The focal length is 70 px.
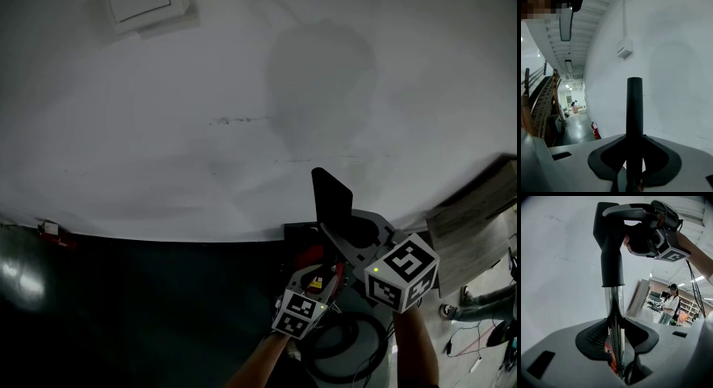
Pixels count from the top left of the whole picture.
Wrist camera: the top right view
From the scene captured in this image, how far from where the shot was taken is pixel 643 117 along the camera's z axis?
0.294 meters

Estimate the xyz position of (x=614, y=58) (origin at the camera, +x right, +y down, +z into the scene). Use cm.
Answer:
(-3.1, -27.9, 48.7)

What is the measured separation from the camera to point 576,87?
462.1 cm

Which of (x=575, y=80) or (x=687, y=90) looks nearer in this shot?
(x=687, y=90)

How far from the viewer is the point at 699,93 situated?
0.096 m

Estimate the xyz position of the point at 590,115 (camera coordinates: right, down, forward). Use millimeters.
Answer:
(-948, 656, 2422)

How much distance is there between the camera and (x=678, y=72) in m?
0.145

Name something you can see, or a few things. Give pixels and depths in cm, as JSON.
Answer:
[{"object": "nozzle", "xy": [634, 113], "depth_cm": 8.7}]

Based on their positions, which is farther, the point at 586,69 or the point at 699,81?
the point at 586,69

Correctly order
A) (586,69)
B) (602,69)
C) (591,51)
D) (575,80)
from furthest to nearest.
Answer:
(575,80) → (586,69) → (591,51) → (602,69)

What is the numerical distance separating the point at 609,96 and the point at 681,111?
54.3 centimetres

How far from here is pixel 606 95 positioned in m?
0.705

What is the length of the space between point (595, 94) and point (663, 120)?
1090 millimetres

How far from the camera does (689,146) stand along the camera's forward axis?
0.112 metres

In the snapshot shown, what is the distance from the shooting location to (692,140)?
4.13 inches

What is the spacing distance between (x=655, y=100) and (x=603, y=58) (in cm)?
69.4

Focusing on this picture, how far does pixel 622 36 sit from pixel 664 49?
0.332m

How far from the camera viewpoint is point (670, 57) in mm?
161
